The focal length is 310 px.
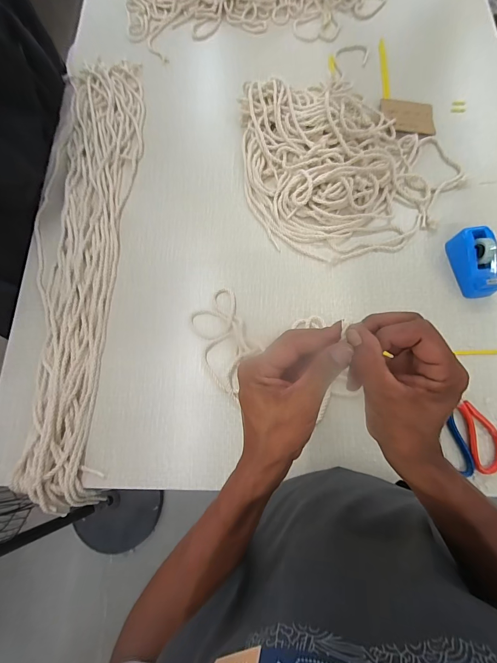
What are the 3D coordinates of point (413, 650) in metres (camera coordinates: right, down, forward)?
(0.092, 0.177, 0.172)

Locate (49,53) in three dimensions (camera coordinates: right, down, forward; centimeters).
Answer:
(-41.2, -57.4, 64.3)

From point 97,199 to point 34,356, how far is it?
12.79 inches

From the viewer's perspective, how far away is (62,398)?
1.659 ft

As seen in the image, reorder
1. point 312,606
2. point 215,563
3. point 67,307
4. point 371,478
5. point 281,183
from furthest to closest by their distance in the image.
point 281,183 → point 67,307 → point 371,478 → point 215,563 → point 312,606

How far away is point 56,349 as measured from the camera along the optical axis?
1.747ft

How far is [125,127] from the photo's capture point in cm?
67.1

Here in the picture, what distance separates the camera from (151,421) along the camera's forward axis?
517 mm

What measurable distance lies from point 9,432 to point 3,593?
56.56 inches

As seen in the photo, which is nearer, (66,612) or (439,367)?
(439,367)

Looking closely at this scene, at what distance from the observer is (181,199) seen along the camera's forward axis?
0.63m

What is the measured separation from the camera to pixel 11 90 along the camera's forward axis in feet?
1.68

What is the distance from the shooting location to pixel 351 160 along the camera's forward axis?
60.7 cm

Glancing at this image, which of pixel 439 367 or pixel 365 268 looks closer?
pixel 439 367

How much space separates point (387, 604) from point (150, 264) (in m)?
0.57

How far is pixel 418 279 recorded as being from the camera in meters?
0.57

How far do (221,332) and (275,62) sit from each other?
0.65 m

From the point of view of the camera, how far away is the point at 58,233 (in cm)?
60.1

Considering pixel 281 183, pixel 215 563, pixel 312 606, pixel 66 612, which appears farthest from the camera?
pixel 66 612

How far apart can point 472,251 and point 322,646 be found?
0.59 meters

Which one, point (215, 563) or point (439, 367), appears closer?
point (439, 367)

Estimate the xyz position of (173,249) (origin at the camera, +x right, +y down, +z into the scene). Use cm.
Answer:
(-14.5, -15.8, 59.9)

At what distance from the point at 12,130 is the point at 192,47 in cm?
48.2
